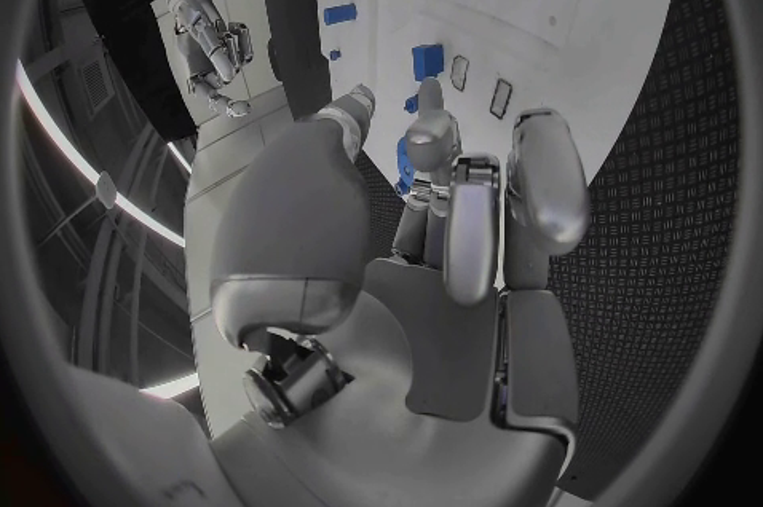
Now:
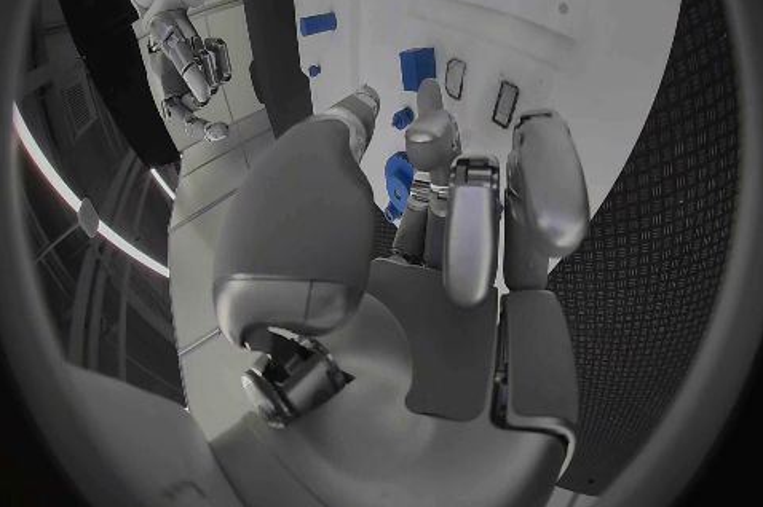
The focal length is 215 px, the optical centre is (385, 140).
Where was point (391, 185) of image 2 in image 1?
[402, 163]
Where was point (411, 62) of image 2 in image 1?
[421, 57]
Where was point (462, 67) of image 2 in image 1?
[465, 64]
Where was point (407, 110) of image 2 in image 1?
[418, 97]
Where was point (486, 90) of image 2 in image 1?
[485, 85]
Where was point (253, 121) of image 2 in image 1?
[269, 98]
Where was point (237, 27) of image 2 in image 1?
[253, 6]
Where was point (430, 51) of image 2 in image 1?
[438, 48]
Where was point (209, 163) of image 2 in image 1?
[226, 137]
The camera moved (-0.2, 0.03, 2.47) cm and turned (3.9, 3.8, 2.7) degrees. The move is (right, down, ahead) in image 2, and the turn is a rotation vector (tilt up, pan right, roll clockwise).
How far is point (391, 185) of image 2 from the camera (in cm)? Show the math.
Same point in image 1: (402, 163)
Lens distortion: too large to triangulate
Estimated depth ≈ 21.7 cm
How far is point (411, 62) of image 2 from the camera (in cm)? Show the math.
Same point in image 1: (421, 57)
Lens distortion: too large to triangulate
Estimated depth ≈ 13.1 cm
